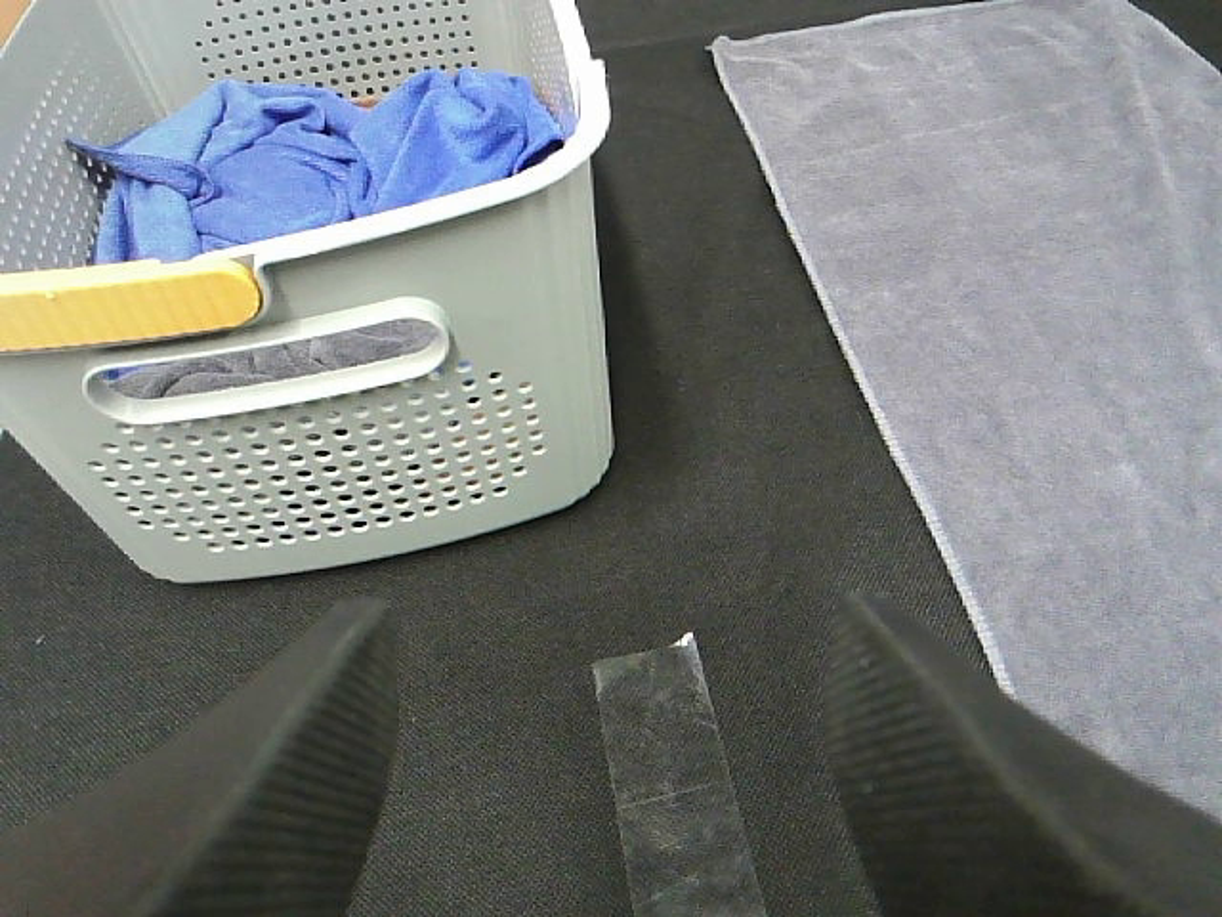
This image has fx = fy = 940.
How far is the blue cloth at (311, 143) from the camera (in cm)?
48.7
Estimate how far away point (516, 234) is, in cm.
30.9
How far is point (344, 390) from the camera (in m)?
0.33
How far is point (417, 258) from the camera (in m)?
0.30
